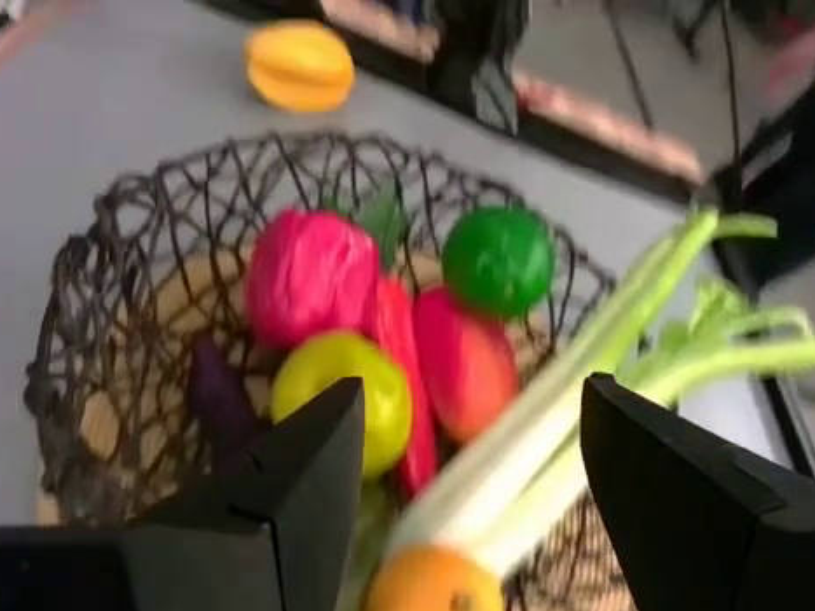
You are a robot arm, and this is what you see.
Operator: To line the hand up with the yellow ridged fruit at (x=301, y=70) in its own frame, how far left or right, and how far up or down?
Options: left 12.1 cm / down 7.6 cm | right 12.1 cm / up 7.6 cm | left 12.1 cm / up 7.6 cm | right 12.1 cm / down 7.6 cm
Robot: left 12.1 cm / up 7.6 cm
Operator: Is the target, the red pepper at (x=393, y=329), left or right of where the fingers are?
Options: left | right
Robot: left
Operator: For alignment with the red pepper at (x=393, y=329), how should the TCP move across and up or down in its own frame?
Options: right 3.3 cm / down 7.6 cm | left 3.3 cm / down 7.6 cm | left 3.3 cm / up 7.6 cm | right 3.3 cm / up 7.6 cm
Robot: left 3.3 cm / down 7.6 cm
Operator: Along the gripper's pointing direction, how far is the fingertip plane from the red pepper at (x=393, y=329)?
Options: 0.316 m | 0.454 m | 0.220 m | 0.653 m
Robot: 0.220 m
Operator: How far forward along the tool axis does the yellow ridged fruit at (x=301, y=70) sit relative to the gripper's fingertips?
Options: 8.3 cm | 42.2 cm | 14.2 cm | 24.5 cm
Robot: 42.2 cm
